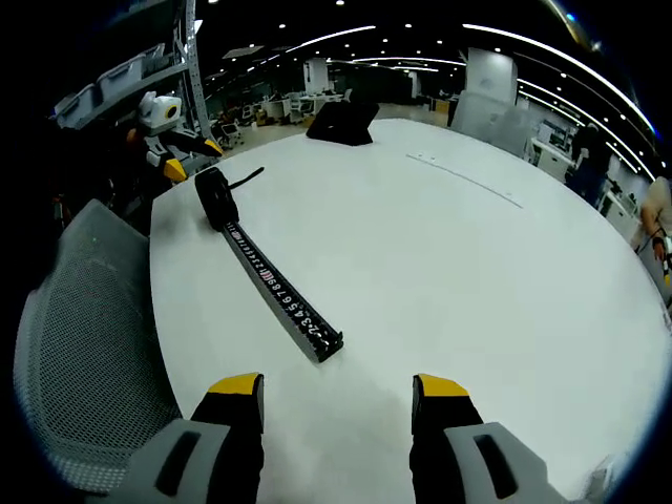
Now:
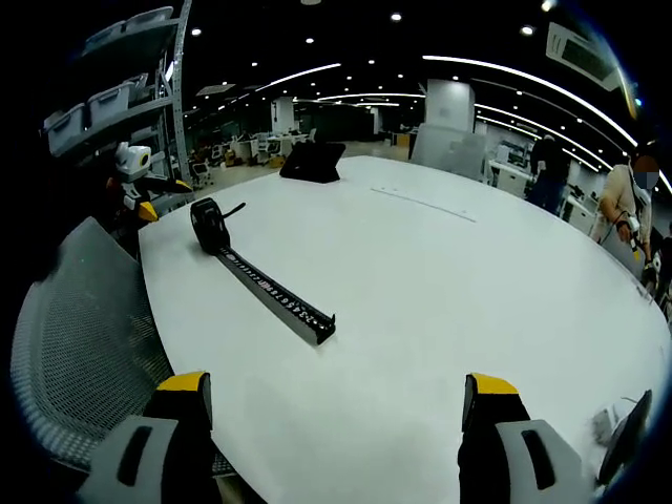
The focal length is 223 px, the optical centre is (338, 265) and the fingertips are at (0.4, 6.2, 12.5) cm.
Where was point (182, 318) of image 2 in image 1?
[180, 309]
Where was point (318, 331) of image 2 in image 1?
[321, 347]
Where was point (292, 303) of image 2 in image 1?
[295, 305]
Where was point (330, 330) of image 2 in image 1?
[336, 347]
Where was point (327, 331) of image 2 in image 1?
[331, 348]
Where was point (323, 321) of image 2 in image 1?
[329, 336]
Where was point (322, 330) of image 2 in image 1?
[327, 346]
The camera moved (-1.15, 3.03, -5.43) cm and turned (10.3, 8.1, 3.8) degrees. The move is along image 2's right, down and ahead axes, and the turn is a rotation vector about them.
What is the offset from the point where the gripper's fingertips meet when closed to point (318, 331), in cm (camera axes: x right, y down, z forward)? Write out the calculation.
Match in image 1: (321, 347)
Lens distortion: small
Without the rotation = (321, 347) rotated by (-10.3, -8.1, -3.8) degrees = (293, 401)
Parallax in y = 401 - 331 = 70 px
Pixels from centre = 401 - 265 = 136 px
Depth = (focal length × move down - pixels from centre × move ahead) / parallax = (223 × 3.03 - 136 × (-5.43)) / 70 = (675.69 - (-738.48)) / 70 = 1414.17 / 70 = 20.2 cm
Right of the camera ≈ -1.8 cm
Down from the camera ≈ 6.1 cm
Offset = (right, down, depth) - fingertips = (-1.8, 6.1, 20.2) - (0.4, 6.2, 12.5) = (-2.2, -0.1, 7.7) cm
If I closed now, would that point be between the fingertips? no
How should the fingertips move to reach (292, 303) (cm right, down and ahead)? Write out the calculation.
Match in image 1: (295, 305)
Lens distortion: small
Without the rotation = (295, 305) rotated by (-10.3, -8.1, -3.8) degrees = (262, 355)
Parallax in y = 355 - 303 = 52 px
Pixels from centre = 355 - 265 = 90 px
Depth = (focal length × move down - pixels from centre × move ahead) / parallax = (223 × 3.03 - 90 × (-5.43)) / 52 = (675.69 - (-488.7)) / 52 = 1164.39 / 52 = 22.4 cm
Right of the camera = (x - centre x) × depth / focal length = (292 - 338) × 22.4 / 223 = -4.6 cm
Down from the camera = (y - centre y) × depth / focal length = (303 - 265) × 22.4 / 223 = 3.8 cm
Offset = (right, down, depth) - fingertips = (-4.6, 3.8, 22.4) - (0.4, 6.2, 12.5) = (-5.0, -2.4, 9.9) cm
If I closed now, would that point be between the fingertips? no
